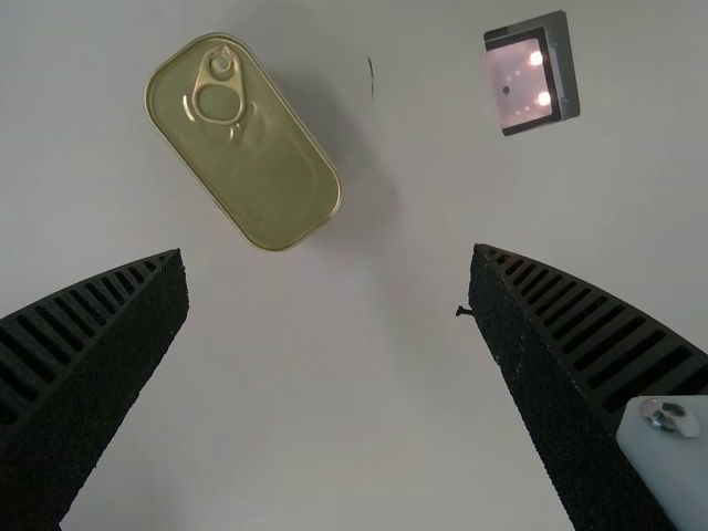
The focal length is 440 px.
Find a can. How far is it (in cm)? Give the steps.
Location: (215, 105)
Endpoints: (176, 53), (310, 232)
Size in the image = √((310 - 176)² + (232 - 53)²) = 224 px
Physical size ≈ 10.0 cm
Distance = focal length · physical size / size in the image = 440 · 10.0 / 224 = 19.6 cm
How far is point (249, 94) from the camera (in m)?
0.201
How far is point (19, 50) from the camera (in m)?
0.229
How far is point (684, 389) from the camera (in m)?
0.067
